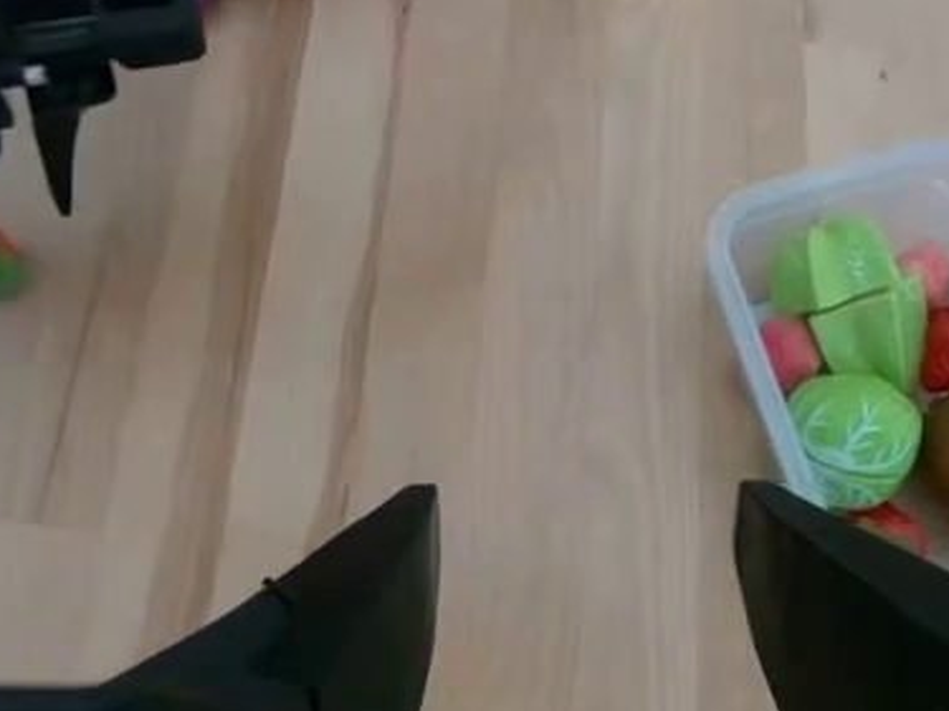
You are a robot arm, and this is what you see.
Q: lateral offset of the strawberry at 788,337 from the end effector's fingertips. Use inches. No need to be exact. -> 4 to the right
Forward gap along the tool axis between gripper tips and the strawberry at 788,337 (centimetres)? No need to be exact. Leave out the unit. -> 21
